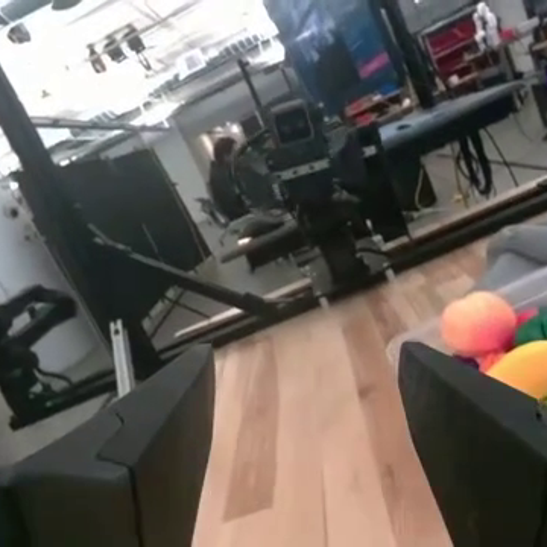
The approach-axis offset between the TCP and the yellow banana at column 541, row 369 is 160 mm.
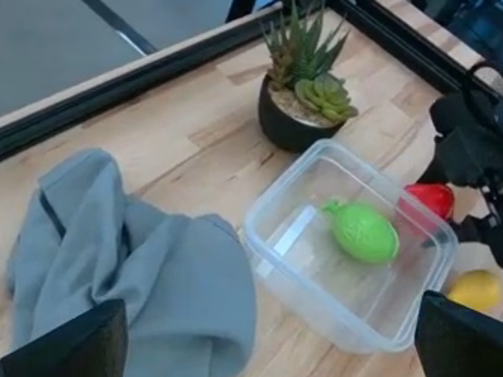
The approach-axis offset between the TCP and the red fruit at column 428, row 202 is 389 mm.
